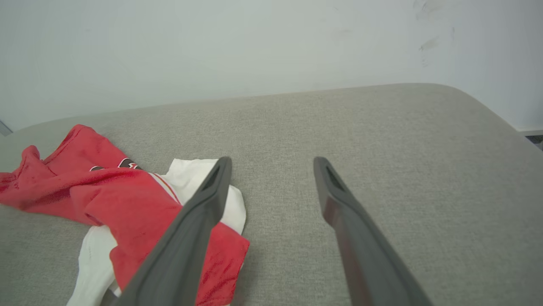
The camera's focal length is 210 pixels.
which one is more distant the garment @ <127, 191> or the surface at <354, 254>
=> the garment @ <127, 191>
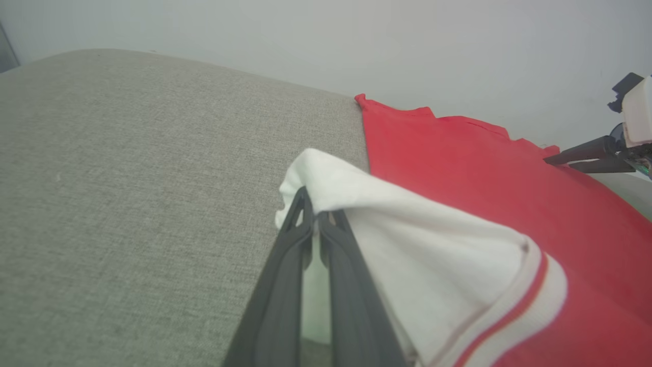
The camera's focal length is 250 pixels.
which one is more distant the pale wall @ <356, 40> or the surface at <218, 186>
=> the pale wall @ <356, 40>
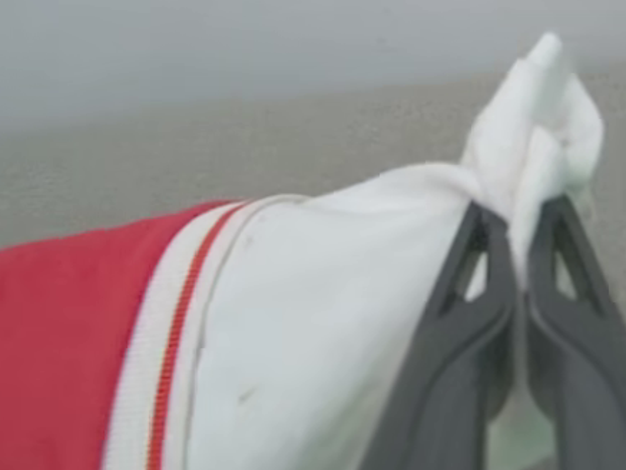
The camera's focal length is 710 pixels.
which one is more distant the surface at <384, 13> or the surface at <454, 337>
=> the surface at <384, 13>
